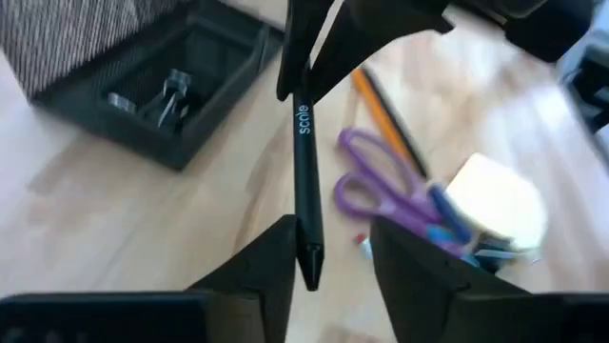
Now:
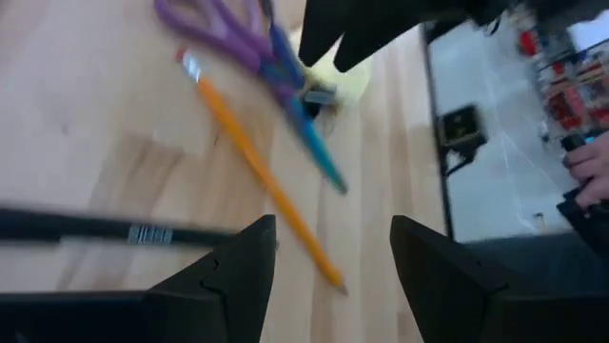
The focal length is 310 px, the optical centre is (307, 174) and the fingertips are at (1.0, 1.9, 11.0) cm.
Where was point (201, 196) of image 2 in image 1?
out of view
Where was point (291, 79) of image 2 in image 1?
[456, 235]
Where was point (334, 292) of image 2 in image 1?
out of view
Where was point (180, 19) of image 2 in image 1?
[354, 206]
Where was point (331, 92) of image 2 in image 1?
[505, 243]
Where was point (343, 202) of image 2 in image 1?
out of view
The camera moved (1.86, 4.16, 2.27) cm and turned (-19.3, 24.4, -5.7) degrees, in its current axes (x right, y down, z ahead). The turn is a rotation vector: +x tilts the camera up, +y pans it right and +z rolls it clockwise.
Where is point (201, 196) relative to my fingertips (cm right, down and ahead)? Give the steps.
Same point in image 1: out of view, so can't triangulate
Estimated depth ≈ 17.5 cm
Right of the camera = (x − centre x) × depth / focal length = (201 − 307) × 17.5 / 310 = -6.0 cm
Down from the camera = (y − centre y) × depth / focal length = (196 − 174) × 17.5 / 310 = 1.2 cm
From the fingertips = (right, down, depth) − fingertips = (-6.0, 1.2, 17.5) − (1.0, 1.9, 11.0) = (-7.0, -0.7, 6.5) cm
Would the fingertips close on that exact spot? no
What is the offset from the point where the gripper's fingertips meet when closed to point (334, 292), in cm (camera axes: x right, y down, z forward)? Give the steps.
Same point in image 1: out of view, so can't triangulate
Estimated depth ≈ 22.2 cm
Right of the camera = (x − centre x) × depth / focal length = (334 − 307) × 22.2 / 310 = 1.9 cm
Down from the camera = (y − centre y) × depth / focal length = (292 − 174) × 22.2 / 310 = 8.5 cm
From the fingertips = (right, down, depth) − fingertips = (1.9, 8.5, 22.2) − (1.0, 1.9, 11.0) = (0.9, 6.6, 11.2) cm
Would the fingertips close on that exact spot? no
